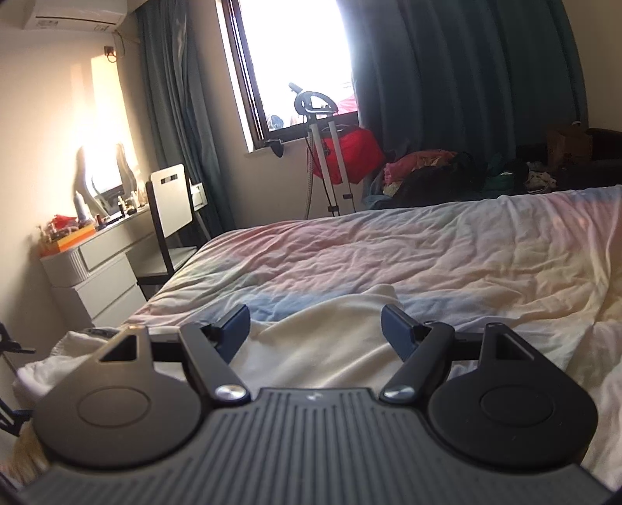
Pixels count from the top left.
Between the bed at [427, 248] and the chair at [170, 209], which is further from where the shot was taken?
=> The chair
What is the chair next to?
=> The chair is next to the white dressing table.
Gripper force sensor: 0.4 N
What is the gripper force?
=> The gripper force is 0.4 N.
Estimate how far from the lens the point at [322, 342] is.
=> 0.34 metres
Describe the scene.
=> This is a bedroom with a large bed covered in rumpled pastel bedding, seen from behind a dark gripper. A white dressing table with a mirror and a chair stand on the left, and a window with blue-grey curtains is at the back. Clothes and other items are piled up beyond the bed.
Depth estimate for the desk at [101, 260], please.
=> 1.07 metres
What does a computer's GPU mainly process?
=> Graphics and parallel computations
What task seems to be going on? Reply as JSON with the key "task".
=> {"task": "unclear, possibly making or tidying the bed"}
